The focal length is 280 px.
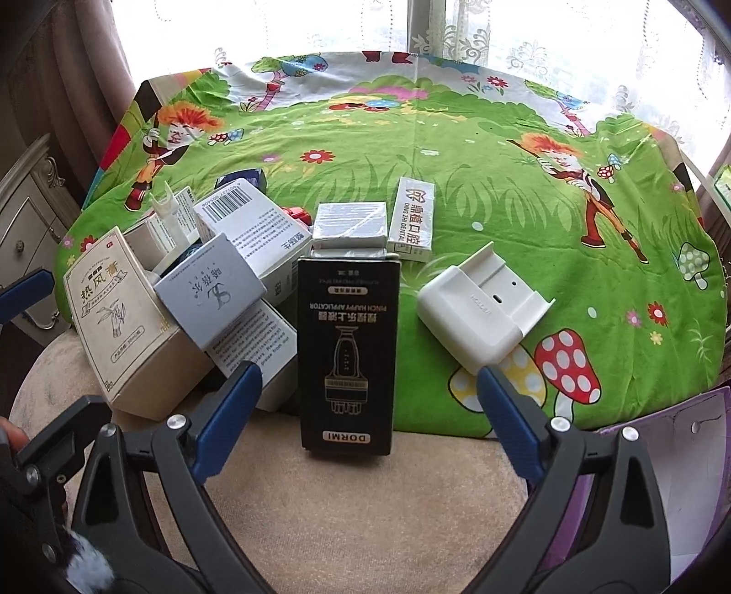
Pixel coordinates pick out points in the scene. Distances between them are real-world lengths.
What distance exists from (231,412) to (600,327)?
240 mm

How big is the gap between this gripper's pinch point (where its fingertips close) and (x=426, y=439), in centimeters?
5.5

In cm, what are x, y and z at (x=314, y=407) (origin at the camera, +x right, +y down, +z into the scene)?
(-2.2, 4.9, 10.4)

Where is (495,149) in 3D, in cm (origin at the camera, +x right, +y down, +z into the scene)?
(16.0, -17.2, 30.5)

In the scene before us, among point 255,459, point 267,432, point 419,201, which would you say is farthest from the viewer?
point 419,201

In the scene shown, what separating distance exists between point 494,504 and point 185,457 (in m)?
0.131

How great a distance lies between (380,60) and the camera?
440 mm

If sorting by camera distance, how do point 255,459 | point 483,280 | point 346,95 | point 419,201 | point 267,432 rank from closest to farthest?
point 255,459
point 267,432
point 483,280
point 419,201
point 346,95

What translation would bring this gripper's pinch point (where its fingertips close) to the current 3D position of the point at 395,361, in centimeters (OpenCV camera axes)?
(0.8, -0.8, -2.6)

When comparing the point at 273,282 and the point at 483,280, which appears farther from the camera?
the point at 483,280

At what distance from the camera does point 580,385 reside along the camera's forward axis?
140 millimetres

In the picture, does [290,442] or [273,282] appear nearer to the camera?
[290,442]

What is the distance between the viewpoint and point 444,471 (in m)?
0.109

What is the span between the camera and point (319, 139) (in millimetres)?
314

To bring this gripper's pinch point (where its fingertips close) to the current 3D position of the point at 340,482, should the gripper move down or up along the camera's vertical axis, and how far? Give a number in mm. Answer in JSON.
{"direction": "down", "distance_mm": 48}

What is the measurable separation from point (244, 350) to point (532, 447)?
0.397 ft

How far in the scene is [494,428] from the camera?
0.284 ft

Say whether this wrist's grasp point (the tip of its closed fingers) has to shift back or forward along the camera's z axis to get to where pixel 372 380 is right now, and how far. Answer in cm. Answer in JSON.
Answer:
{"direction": "back", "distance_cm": 2.7}

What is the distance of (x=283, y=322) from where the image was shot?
0.128 m

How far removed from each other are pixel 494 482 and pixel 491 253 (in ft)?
0.500

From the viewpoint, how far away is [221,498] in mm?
76

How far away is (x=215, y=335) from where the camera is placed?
106mm

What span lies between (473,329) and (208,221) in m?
0.155

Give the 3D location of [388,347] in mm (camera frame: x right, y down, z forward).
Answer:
(7, 23, 102)

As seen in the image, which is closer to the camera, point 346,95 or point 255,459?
point 255,459

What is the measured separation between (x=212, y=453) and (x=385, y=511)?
0.234 ft

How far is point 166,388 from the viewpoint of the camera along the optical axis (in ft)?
0.348
